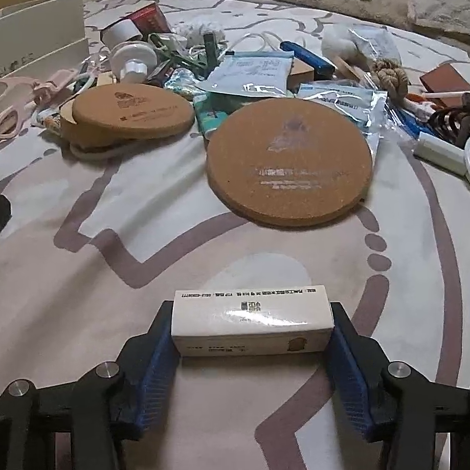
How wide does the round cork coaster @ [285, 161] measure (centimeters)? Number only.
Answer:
9.6
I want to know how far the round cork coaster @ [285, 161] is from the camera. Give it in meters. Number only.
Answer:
0.175
